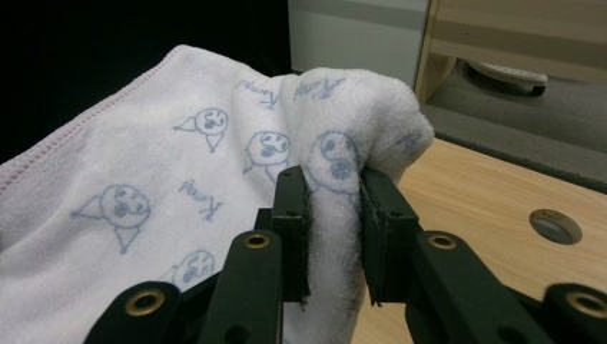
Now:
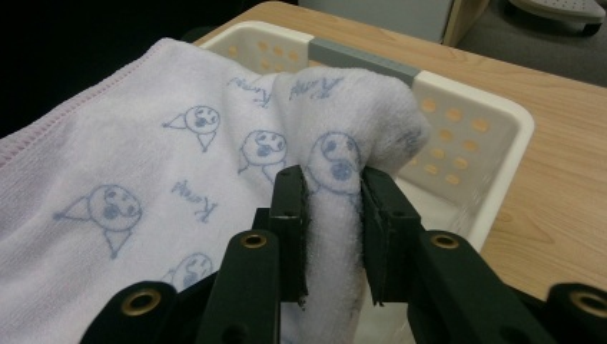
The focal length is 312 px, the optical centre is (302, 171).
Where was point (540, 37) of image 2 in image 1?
[497, 96]
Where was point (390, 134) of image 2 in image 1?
moved
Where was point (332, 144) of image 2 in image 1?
moved
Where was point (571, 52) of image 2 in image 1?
[522, 109]
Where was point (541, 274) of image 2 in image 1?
hidden
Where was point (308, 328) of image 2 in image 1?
moved
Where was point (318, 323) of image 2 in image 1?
moved
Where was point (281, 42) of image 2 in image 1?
hidden
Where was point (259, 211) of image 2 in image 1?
on the gripper
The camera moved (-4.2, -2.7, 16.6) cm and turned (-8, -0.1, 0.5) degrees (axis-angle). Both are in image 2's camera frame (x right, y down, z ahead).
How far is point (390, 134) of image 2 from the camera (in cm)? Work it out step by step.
Same point in image 1: it moved, so can't triangulate
Depth by eye ≈ 9.5 cm
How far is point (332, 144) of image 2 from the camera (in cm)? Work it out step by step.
Same point in image 1: it moved, so can't triangulate
Depth by eye ≈ 8.7 cm
